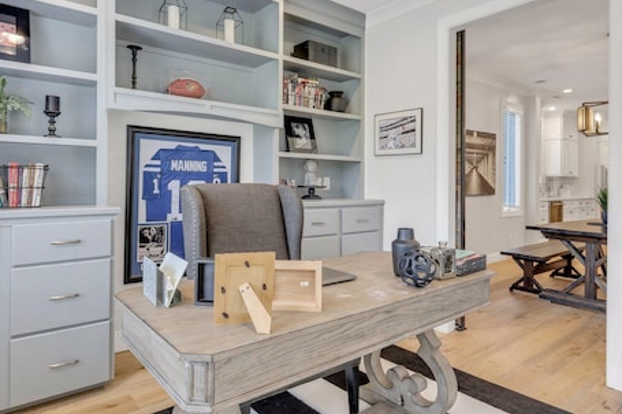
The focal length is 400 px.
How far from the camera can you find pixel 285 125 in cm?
367

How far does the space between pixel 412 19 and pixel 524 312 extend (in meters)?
2.80

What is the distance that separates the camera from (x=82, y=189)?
2630 millimetres

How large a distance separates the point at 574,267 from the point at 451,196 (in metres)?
3.39

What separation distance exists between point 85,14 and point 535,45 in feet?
14.9

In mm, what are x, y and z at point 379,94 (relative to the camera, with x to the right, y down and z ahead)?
(633, -1055, 3748)

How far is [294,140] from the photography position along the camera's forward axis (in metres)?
3.66

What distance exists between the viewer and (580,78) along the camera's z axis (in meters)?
5.85

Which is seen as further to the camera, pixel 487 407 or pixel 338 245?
pixel 338 245

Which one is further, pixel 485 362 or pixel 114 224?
pixel 485 362

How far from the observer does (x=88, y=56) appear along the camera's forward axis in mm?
2588

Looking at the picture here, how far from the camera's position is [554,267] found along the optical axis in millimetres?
4817

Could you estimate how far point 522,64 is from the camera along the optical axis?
526 cm

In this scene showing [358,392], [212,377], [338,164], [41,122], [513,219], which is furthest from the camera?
[513,219]

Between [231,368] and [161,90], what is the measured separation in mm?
2538

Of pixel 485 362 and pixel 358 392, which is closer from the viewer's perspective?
pixel 358 392

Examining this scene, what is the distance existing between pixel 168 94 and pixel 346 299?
2032 mm

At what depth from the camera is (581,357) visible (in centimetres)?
287

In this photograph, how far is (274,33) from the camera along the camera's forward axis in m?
3.17

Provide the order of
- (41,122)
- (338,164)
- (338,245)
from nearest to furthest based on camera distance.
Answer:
(41,122)
(338,245)
(338,164)

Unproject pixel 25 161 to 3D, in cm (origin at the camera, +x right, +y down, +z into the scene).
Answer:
(-178, -28, 243)

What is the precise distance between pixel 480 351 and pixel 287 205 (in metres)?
1.86

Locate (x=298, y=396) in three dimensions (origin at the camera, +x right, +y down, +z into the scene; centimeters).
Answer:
(-7, 102, 225)
